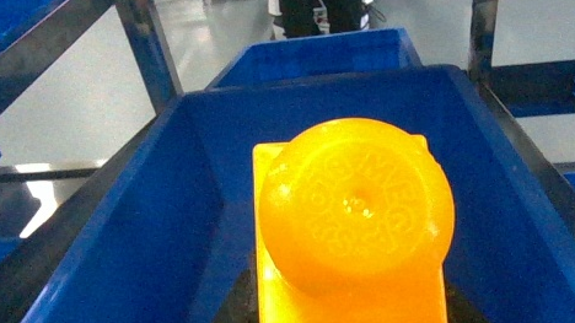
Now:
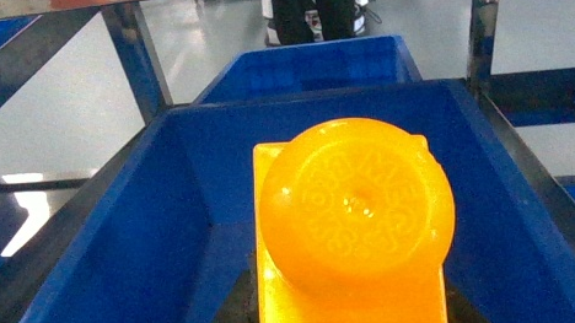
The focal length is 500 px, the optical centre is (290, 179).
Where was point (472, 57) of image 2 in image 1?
[473, 50]
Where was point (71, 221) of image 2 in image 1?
[89, 201]
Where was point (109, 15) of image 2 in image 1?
[124, 9]
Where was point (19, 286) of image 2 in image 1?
[41, 260]
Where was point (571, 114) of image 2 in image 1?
[570, 105]
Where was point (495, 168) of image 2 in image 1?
[489, 143]
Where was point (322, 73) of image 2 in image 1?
[328, 64]
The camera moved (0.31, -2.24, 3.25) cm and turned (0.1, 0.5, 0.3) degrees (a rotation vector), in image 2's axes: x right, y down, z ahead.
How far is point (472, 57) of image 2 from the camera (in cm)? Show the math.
Same point in image 1: (473, 50)
Lens distortion: small
Corrected for the turn = (473, 50) rotated by (-0.1, -0.5, -0.3) degrees = (467, 50)
Disparity in y = 50 - 57 = -7 px, too small to triangulate
Depth ~ 91.5 cm
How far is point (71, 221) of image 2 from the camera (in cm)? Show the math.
Same point in image 1: (89, 201)
Lens distortion: small
Corrected for the turn = (89, 201) rotated by (-0.1, -0.5, -0.3) degrees = (84, 203)
Disparity in y = 203 - 221 = -18 px
Pixels from centre = 203 - 179 = 24 px
Depth = (focal length * move down - pixels from centre * move ahead) / disparity = (500 * (-2.24) - 24 * 3.25) / (-18) = (-1120 - 78) / (-18) = -1198 / (-18) = 66.6 cm
